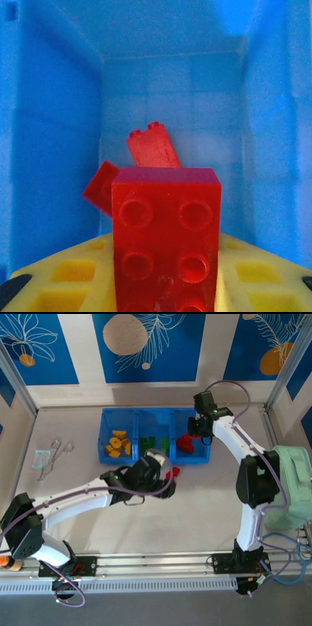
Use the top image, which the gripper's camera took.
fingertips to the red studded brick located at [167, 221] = 28 mm.
